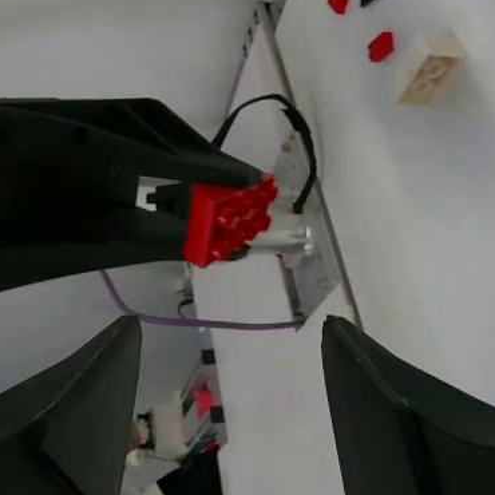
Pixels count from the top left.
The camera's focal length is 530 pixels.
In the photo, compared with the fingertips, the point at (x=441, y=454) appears lower.
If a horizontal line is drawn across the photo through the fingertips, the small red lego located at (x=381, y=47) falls above it.
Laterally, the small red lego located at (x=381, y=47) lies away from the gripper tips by 0.122 m right.
